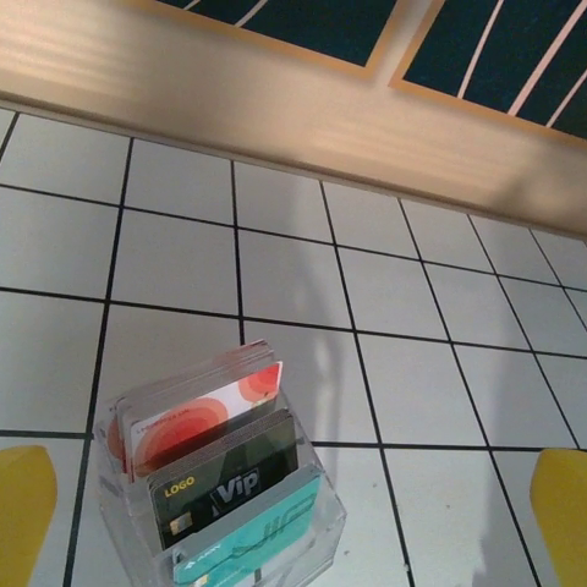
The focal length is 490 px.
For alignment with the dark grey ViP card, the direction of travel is left.
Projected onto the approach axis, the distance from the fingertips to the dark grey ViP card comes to 10.5 cm.
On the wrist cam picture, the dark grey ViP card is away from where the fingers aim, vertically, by 11.8 cm down.
